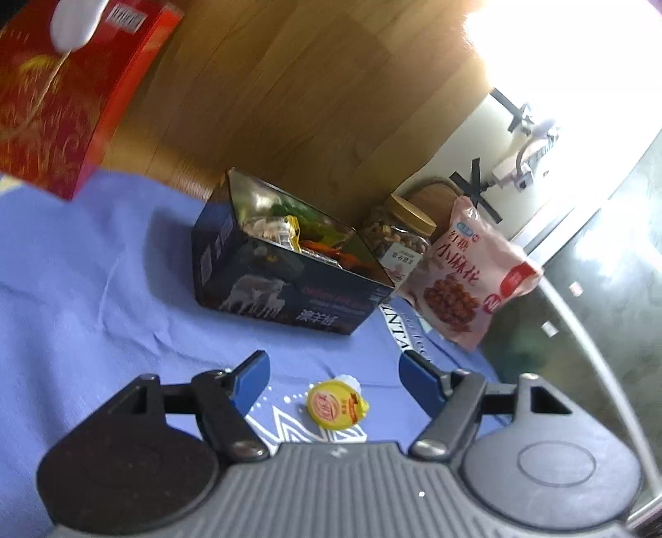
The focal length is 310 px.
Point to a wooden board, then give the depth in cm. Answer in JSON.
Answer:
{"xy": [290, 91], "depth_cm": 31.5}

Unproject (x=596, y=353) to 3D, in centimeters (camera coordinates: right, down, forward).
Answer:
(55.7, 15.1, 48.1)

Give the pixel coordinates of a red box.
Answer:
[50, 104]

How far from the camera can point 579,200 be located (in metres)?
0.567

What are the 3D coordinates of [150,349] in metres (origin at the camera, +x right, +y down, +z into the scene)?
(-0.133, 0.046, 0.185)

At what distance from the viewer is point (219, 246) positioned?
23.7 centimetres

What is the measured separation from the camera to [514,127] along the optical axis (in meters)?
0.440

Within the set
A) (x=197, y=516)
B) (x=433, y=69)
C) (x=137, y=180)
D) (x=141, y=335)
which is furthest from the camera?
(x=433, y=69)

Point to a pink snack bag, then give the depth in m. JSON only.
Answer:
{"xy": [468, 282], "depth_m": 0.510}

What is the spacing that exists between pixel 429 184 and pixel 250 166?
0.293m

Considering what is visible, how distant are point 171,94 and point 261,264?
0.800 feet

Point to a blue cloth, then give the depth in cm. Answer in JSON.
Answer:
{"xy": [104, 290], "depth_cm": 18.1}

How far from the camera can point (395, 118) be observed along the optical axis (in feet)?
1.235

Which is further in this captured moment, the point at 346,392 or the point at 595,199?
the point at 595,199

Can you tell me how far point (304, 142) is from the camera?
375 millimetres

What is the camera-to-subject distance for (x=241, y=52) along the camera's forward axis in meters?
0.261

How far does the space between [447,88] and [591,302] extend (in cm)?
54.4

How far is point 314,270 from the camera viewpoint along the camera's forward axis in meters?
0.268

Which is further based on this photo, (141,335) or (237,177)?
(237,177)

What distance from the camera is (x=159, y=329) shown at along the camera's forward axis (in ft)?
0.660

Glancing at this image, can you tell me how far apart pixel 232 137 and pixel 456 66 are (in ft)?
1.051
